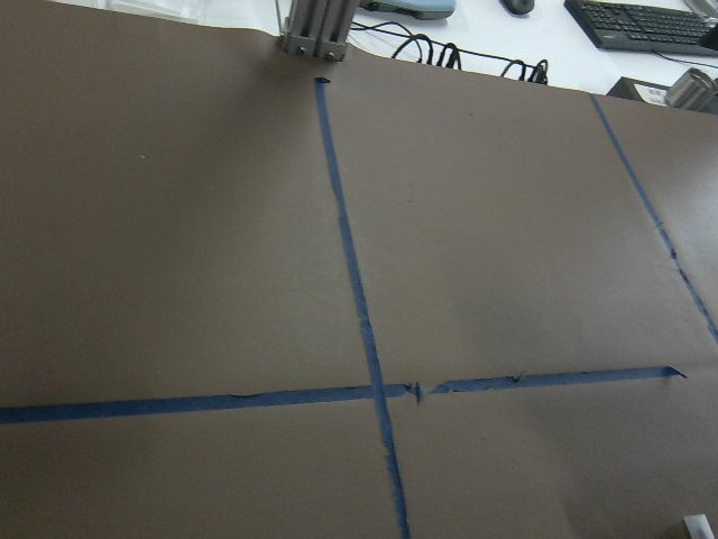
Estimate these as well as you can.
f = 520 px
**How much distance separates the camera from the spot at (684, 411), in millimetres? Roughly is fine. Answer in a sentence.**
Along the camera's viewing axis, the spot at (684, 411) is 486 millimetres out.

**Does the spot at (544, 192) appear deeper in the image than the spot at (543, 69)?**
Nope

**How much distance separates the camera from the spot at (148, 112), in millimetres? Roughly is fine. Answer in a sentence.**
The spot at (148, 112) lies at roughly 466 millimetres from the camera.

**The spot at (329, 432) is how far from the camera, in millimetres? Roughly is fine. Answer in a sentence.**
The spot at (329, 432) sits 373 millimetres from the camera.

